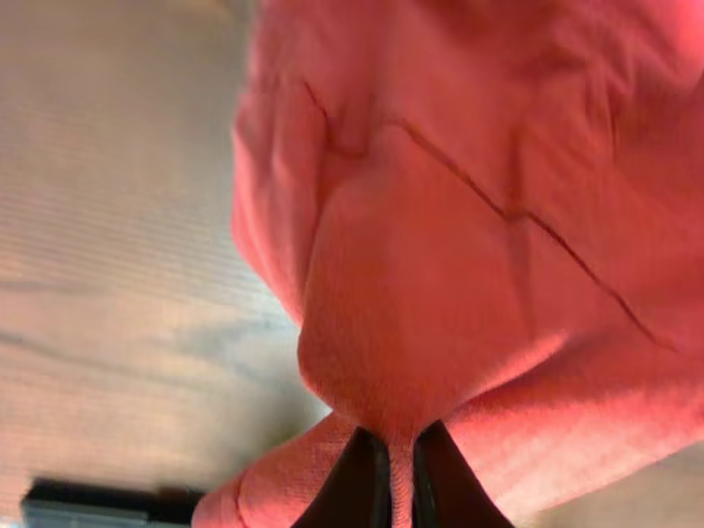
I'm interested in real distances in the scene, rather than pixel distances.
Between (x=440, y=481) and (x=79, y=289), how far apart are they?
34.1 centimetres

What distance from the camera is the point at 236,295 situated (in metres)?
0.331

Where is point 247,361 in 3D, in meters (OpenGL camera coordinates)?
(-0.075, -0.071, -0.355)

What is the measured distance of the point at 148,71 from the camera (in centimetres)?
27.2

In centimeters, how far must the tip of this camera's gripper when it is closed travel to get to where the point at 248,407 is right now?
30.3

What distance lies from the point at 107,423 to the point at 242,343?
0.143 m

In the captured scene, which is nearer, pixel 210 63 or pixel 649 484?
pixel 210 63

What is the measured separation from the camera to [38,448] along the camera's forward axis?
1.367 ft

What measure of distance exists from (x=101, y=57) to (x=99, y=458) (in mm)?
319

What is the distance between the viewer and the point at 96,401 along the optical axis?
387mm

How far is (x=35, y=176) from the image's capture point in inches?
12.10

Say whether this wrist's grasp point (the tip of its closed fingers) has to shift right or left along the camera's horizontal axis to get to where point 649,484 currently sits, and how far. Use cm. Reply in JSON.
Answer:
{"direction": "right", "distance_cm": 24.1}

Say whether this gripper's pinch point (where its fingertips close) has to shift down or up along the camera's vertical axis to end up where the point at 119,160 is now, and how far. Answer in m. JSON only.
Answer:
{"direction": "up", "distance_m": 0.095}

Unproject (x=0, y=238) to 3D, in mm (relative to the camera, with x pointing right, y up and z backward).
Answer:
(-226, 17, -330)

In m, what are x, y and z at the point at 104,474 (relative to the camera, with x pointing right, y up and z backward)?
(-0.209, -0.179, -0.425)

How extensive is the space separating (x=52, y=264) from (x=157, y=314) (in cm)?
7.3

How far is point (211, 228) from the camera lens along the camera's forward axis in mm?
310

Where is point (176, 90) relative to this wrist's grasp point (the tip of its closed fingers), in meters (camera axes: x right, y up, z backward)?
(-0.105, 0.131, -0.180)

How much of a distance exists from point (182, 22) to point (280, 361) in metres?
0.222

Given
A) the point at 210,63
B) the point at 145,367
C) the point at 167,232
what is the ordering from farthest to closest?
the point at 145,367 → the point at 167,232 → the point at 210,63

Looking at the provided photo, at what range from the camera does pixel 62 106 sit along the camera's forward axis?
28.6 cm

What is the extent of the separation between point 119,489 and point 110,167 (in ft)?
0.957

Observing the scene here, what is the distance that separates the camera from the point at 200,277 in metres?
0.328

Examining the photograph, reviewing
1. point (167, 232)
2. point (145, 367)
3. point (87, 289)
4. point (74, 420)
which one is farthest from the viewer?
point (74, 420)

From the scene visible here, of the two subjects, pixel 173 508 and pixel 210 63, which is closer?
pixel 210 63

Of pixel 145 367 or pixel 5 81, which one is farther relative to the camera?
pixel 145 367

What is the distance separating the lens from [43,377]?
0.381 metres
